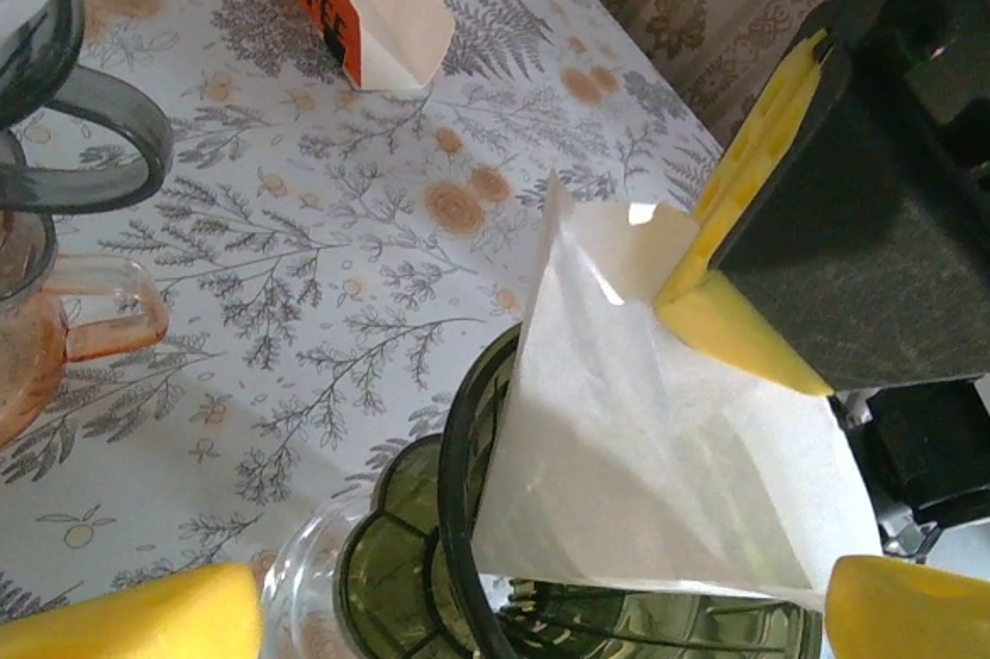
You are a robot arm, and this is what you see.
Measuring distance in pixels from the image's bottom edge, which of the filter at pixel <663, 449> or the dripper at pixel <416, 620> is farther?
the filter
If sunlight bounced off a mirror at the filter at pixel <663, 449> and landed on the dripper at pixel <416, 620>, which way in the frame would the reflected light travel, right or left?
left
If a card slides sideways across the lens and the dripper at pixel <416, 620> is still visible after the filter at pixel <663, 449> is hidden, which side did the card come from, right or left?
right
